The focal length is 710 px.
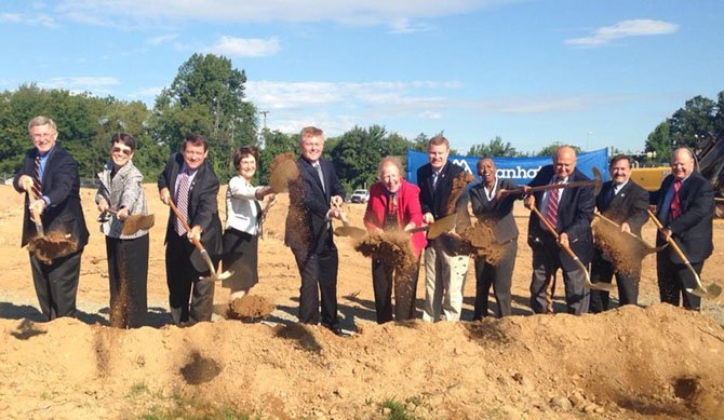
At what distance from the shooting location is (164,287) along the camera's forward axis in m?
9.47

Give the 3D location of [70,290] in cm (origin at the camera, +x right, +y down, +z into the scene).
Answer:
(-242, 67, 590)

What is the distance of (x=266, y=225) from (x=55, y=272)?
12559mm

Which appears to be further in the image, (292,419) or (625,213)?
(625,213)

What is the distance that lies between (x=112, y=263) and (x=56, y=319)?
0.61 m

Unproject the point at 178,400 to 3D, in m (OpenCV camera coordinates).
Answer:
(-1.22, 1.26, 4.71)

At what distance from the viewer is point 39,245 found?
548 centimetres

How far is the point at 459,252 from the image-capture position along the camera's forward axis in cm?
632

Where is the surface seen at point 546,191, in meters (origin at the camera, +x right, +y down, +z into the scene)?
(1.59, -0.16, 6.13)

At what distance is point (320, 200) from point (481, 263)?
1.73m

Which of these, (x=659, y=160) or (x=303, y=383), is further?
(x=659, y=160)

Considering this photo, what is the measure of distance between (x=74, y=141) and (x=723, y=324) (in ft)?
216

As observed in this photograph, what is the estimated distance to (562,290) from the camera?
963cm

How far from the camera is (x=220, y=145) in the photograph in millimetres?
58844

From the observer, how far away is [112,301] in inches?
235

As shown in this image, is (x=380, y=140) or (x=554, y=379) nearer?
(x=554, y=379)

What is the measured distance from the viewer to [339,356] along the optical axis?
508cm

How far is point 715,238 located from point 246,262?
1505 cm

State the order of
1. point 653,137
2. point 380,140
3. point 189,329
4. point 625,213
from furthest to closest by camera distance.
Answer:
point 653,137 → point 380,140 → point 625,213 → point 189,329

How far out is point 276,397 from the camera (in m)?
4.71

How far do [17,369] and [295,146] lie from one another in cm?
2790

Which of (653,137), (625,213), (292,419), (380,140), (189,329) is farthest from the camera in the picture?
(653,137)

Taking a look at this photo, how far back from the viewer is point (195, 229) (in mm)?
5492
